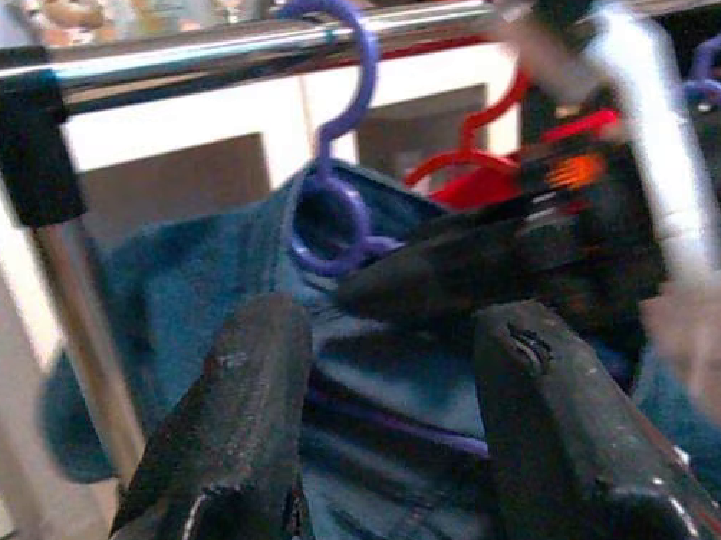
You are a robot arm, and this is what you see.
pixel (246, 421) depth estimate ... 6.4 cm
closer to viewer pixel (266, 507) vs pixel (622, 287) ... Pixel (266, 507)
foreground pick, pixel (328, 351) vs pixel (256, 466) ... Pixel (256, 466)
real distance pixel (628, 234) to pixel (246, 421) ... 13.2 cm
